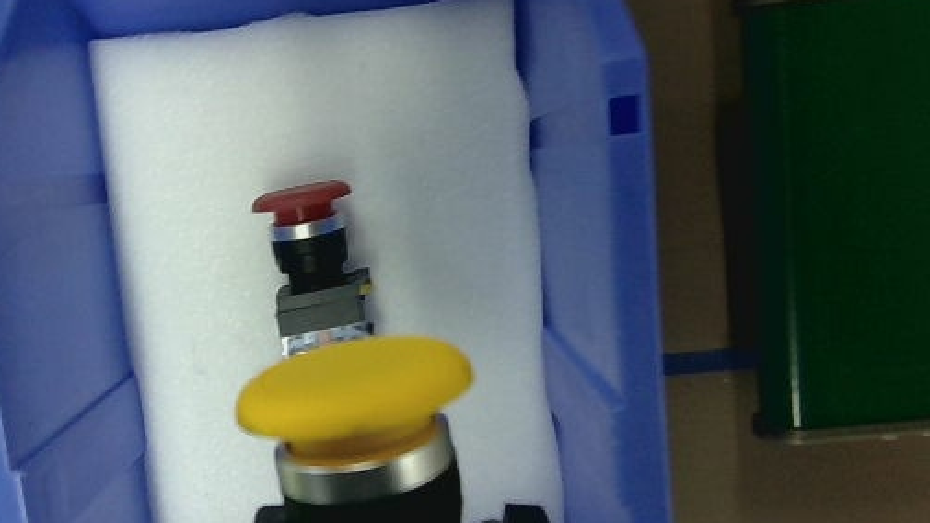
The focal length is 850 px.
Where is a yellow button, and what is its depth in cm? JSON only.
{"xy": [374, 391], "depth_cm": 13.7}
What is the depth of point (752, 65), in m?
0.30
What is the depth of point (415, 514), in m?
0.13
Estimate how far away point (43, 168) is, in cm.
29.9
